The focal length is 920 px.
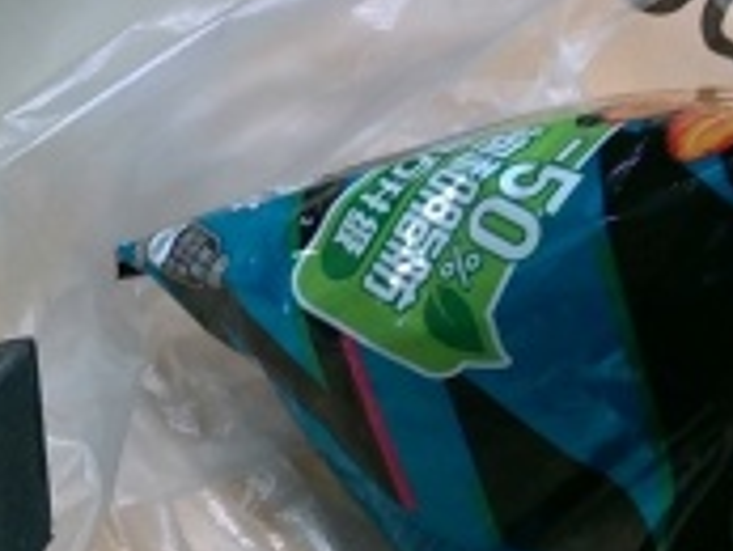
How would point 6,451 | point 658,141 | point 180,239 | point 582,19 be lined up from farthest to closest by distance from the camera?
point 582,19
point 180,239
point 658,141
point 6,451

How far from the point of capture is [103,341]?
0.17 metres

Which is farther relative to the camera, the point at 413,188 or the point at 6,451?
the point at 413,188

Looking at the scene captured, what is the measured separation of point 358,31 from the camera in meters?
0.18

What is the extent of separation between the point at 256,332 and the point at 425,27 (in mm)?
77

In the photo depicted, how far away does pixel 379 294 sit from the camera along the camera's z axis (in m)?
0.14

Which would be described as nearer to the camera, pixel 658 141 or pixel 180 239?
pixel 658 141

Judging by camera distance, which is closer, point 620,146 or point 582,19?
point 620,146

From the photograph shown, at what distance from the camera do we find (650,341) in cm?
12.9

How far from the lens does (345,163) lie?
0.20 meters

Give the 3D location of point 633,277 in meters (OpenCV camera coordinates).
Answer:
(0.036, 0.000, 0.127)

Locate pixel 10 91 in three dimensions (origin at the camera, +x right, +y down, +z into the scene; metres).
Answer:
(-0.065, -0.034, 0.166)

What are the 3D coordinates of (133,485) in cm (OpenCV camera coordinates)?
(-4.2, 3.8, 16.2)

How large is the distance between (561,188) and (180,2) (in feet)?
0.37

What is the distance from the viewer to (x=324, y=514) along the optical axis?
17.1cm

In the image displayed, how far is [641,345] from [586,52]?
14.3 cm

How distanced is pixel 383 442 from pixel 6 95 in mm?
93

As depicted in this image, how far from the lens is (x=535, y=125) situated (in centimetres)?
14.5

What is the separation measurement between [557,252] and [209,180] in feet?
0.25

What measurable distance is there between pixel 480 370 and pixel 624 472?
0.03 m

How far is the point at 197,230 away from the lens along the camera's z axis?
159 mm

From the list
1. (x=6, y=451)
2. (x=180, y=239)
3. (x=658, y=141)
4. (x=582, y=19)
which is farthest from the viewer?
(x=582, y=19)

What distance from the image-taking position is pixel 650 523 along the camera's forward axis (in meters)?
0.14
